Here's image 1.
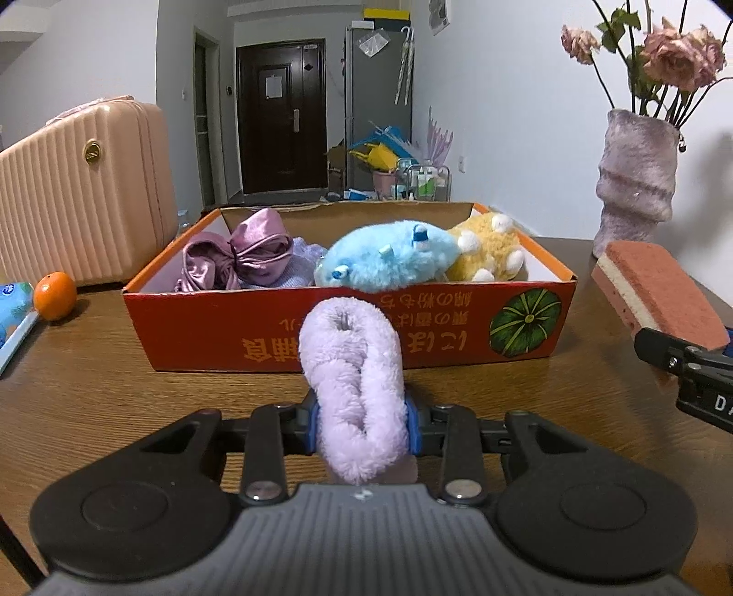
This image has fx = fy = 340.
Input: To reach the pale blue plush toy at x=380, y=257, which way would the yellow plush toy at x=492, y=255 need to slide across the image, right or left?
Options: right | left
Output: left
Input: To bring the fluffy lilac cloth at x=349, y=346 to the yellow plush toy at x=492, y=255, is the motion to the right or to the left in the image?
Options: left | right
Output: right
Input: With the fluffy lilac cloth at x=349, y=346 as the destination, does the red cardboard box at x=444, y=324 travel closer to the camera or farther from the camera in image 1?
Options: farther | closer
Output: closer
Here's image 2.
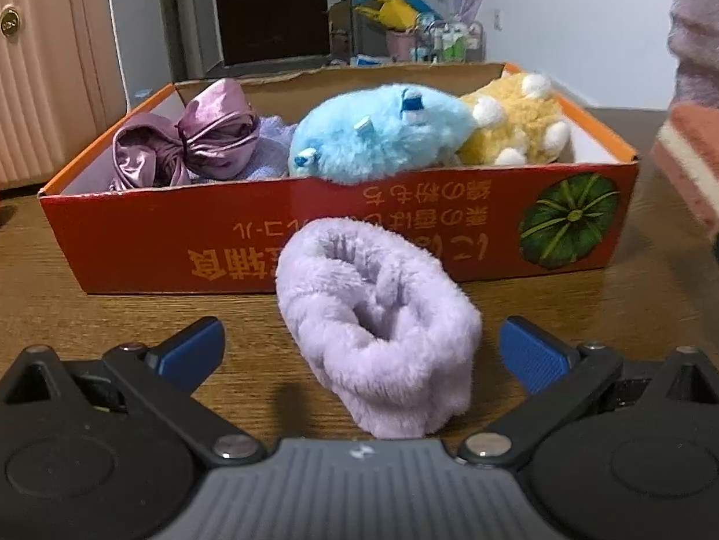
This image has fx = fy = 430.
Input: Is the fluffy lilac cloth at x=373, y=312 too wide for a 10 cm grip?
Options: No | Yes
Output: No
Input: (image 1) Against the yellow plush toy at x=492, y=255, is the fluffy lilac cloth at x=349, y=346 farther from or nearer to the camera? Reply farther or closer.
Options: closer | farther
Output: closer
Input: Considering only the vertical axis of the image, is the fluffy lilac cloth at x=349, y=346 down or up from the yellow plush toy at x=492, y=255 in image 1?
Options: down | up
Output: down
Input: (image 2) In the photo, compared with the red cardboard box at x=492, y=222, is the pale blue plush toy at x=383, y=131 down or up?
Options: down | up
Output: up
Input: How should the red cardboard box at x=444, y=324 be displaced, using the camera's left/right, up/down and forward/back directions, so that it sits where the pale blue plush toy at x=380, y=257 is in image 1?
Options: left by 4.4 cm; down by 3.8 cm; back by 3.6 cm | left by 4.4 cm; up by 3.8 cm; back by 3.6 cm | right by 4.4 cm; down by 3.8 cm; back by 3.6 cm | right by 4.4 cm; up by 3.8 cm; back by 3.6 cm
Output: left by 4.4 cm; up by 3.8 cm; back by 3.6 cm
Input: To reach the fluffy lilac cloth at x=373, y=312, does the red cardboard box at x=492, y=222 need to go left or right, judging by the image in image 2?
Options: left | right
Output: left
